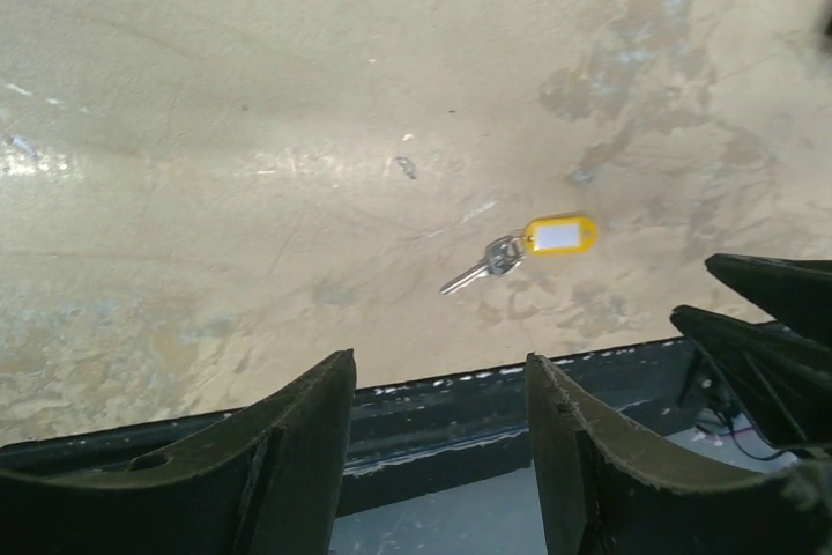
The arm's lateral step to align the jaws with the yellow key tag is 2.6 in right.
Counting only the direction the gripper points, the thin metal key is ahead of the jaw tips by 5.2 in.
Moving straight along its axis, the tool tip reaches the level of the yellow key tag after 5.6 in.
